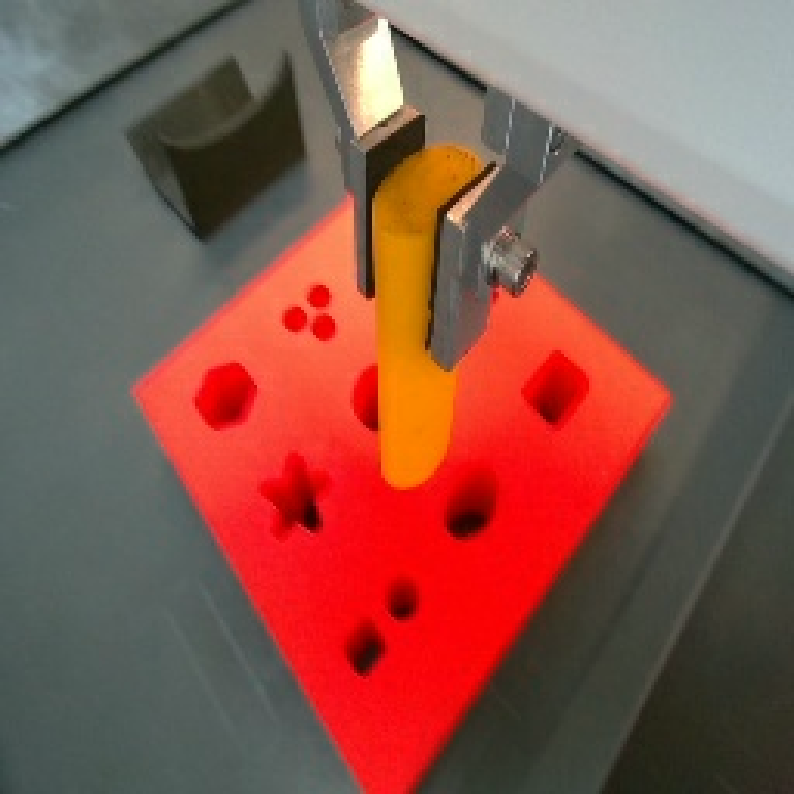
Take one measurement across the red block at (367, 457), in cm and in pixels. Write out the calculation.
True size ~ 22.9 cm
Endpoints: (212, 320), (535, 605)
Size in pixels = sqrt((535 - 212)**2 + (605 - 320)**2) = 431 px
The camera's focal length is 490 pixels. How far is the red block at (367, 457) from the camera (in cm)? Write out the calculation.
Depth = focal length * true size / size in pixels = 490 * 22.9 / 431 = 26.0 cm
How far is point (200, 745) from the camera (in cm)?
25.8
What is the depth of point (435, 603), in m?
0.235
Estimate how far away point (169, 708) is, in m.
0.267
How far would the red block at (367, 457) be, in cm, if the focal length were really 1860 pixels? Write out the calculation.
Depth = focal length * true size / size in pixels = 1860 * 22.9 / 431 = 98.8 cm
